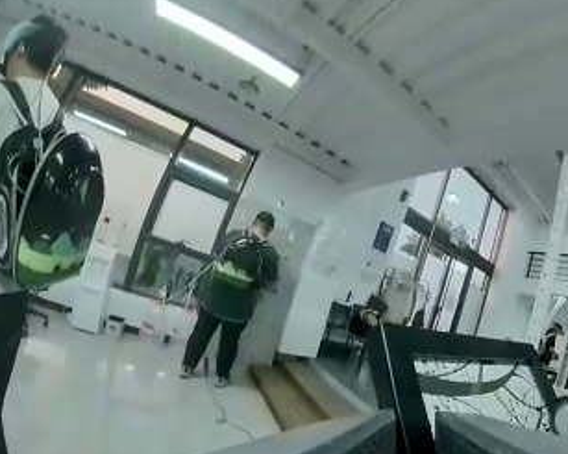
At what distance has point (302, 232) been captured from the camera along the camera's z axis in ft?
11.434

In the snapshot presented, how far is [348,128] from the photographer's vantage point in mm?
3174

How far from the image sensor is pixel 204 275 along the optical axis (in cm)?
364.9

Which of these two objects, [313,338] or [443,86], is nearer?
[443,86]

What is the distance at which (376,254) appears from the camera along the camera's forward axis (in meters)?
4.226

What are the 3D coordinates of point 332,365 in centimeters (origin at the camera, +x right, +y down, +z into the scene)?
(49.8, 171.2, 321.4)

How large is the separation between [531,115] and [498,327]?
5782 mm

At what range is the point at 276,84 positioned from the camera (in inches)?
117.75

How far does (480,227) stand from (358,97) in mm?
4986

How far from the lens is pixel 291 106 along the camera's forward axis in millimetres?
3284

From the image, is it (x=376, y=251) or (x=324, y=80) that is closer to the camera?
(x=324, y=80)

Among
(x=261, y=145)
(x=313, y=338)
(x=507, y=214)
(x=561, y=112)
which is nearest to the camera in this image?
(x=561, y=112)

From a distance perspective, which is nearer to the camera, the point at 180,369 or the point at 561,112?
the point at 561,112

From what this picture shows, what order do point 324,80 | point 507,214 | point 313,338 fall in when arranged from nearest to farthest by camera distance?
point 324,80 → point 313,338 → point 507,214

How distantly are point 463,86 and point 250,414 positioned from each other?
10.266 ft

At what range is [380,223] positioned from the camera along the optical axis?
427.7cm

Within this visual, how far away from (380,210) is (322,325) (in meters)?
2.045

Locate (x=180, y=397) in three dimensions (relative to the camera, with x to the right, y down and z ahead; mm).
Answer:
(-946, 1307, 2170)

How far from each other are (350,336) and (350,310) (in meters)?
0.398

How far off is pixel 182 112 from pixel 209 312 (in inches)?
94.52

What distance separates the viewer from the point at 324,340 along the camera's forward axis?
12.012ft

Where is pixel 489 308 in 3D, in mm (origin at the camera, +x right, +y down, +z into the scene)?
(4781, 1891, 5195)

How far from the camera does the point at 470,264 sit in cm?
519.3
